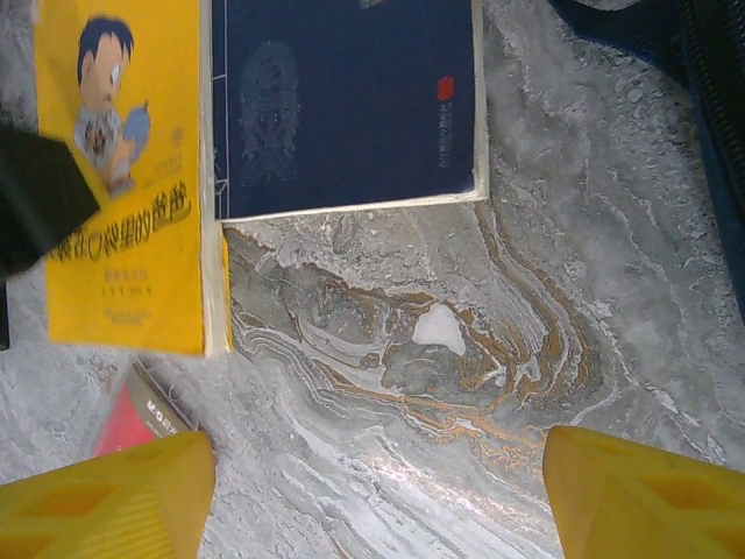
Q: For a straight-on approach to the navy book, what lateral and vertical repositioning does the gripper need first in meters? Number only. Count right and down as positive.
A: -0.010, -0.059
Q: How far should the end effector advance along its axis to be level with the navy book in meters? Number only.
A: 0.120
